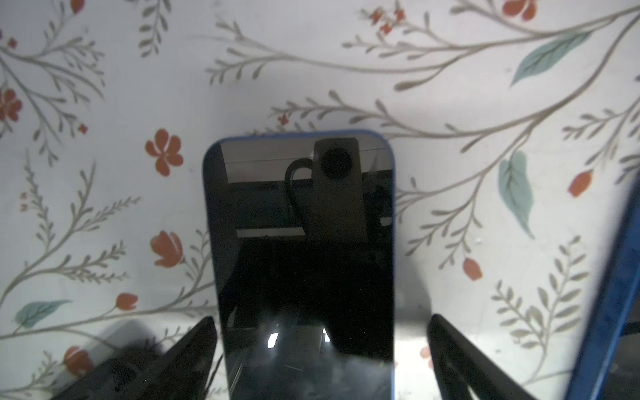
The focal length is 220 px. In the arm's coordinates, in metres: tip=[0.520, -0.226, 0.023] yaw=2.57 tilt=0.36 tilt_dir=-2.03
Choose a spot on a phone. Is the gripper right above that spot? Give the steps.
Phone: pixel (298, 192)
Spot straight below the gripper: (319, 323)
Error right in the picture ≈ -0.009 m
Error up in the picture ≈ 0.053 m
Picture right, in the arm's axes = (cos(yaw), sin(yaw)) = (cos(2.57), sin(2.57)) = (-0.841, 0.541)
Picture up, in the arm's axes = (-sin(yaw), cos(yaw)) = (-0.541, -0.841)
Move = error right × picture right + error up × picture up = -0.009 × (-0.841, 0.541) + 0.053 × (-0.541, -0.841) = (-0.021, -0.049) m
Target = tip + move = (0.520, -0.226) + (-0.021, -0.049) = (0.499, -0.275) m
Length of the move = √((-0.021)² + (-0.049)²) = 0.053 m
Lined up (within 0.02 m)? 0.053 ≥ 0.02, so no
